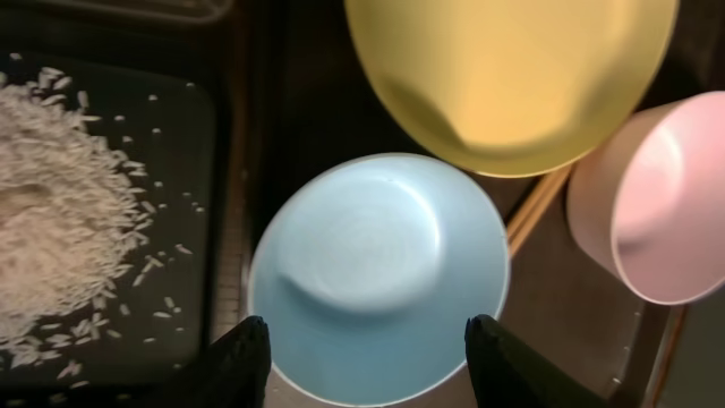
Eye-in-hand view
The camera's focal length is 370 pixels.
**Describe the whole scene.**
A light blue bowl sits between two dark gripper fingers, with a yellow dish above it and a pink cup lying on its side to the right. Thin brown sticks lie partly hidden under the yellow dish. On the left, a dark tray holds a pile of white rice, with loose grains scattered around it.

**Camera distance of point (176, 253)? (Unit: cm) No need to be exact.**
18 centimeters

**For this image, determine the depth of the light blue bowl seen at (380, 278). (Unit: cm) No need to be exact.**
21 centimeters

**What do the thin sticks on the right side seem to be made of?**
Wood or bamboo

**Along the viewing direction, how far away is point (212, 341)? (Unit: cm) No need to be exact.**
19 centimeters

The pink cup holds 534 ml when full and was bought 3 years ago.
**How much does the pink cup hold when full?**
534 ml

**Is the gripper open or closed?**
It is open.

